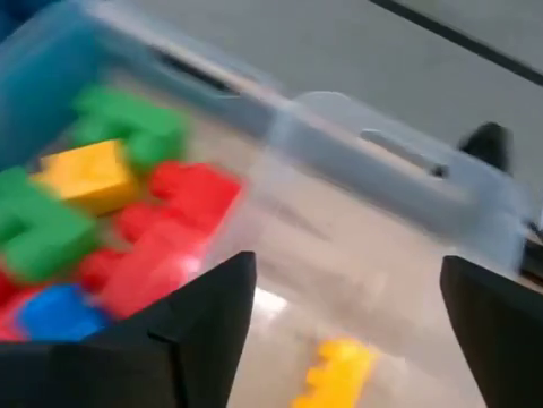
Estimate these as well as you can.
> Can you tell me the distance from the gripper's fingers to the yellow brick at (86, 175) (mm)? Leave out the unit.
178
